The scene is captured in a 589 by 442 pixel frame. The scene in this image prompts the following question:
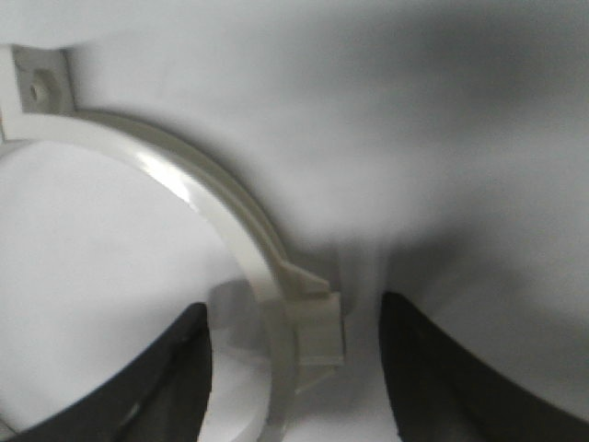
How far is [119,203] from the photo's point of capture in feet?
0.42

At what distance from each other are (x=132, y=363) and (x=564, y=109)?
4.35 inches

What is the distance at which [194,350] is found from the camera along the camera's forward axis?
3.76 inches

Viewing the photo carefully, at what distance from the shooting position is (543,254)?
0.382 ft

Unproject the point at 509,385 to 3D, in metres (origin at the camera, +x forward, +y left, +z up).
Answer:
(0.074, -0.035, -0.028)

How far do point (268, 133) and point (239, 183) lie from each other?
0.02 metres

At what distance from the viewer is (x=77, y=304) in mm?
136

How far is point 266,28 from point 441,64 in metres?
0.04

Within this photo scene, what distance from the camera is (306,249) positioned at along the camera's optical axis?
0.12 m

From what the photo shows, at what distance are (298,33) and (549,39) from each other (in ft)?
0.19

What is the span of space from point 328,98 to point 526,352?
0.09 meters

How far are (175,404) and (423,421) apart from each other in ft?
0.15

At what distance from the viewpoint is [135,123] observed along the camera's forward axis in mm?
115

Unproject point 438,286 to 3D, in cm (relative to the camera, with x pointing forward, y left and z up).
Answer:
(12.2, -3.9, -2.0)

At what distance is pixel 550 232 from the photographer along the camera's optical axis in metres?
0.12

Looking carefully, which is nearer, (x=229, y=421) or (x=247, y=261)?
(x=247, y=261)

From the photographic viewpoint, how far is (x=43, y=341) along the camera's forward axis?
0.459ft

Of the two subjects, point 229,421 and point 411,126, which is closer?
point 411,126

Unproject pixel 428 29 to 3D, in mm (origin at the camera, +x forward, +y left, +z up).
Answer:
(108, -32, 43)

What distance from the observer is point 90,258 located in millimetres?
132
